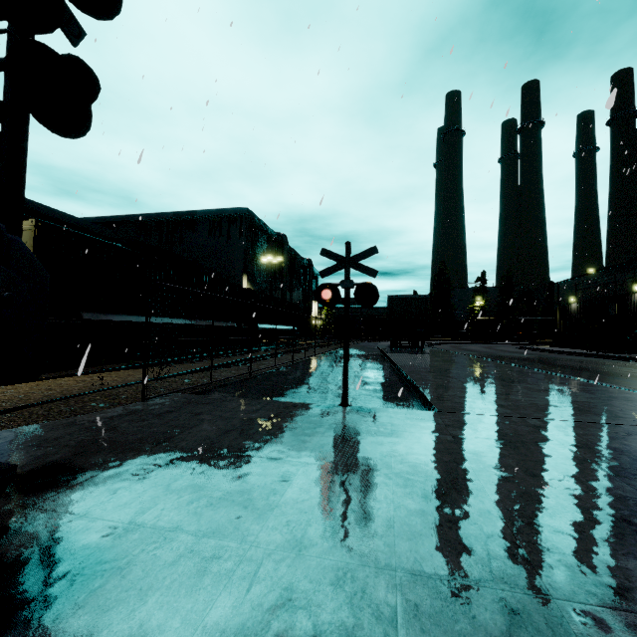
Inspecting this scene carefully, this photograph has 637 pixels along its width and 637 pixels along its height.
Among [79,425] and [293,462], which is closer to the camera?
[293,462]

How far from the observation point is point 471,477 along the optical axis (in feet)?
9.25

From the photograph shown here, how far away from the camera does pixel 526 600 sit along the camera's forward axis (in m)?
1.52

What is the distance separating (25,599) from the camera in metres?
1.46

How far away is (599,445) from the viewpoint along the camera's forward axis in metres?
3.74

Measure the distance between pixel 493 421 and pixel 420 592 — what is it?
3749 millimetres

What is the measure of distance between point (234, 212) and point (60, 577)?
129ft

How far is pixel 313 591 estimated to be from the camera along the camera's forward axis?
1.54 metres

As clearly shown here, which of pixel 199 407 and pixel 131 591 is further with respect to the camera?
pixel 199 407

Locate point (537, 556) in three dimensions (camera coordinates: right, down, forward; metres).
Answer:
(1.25, 1.36, 1.82)

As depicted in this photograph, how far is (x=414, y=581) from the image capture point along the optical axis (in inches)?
63.6

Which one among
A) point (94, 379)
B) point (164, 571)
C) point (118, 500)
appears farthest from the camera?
point (94, 379)

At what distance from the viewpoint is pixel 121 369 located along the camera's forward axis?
8.74 m

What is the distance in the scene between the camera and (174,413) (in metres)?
4.71

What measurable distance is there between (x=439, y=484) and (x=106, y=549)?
238 centimetres

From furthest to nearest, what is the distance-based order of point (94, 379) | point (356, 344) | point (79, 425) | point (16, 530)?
point (356, 344) → point (94, 379) → point (79, 425) → point (16, 530)

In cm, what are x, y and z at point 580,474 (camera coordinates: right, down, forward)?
(242, 143, 293)

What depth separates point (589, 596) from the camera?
1.55 meters

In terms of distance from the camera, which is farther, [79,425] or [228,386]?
[228,386]

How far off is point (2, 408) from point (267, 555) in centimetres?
506

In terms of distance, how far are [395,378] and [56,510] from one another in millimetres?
11069

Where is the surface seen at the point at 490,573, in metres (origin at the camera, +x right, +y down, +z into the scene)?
(0.91, 1.35, 1.68)

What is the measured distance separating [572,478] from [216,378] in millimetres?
7208
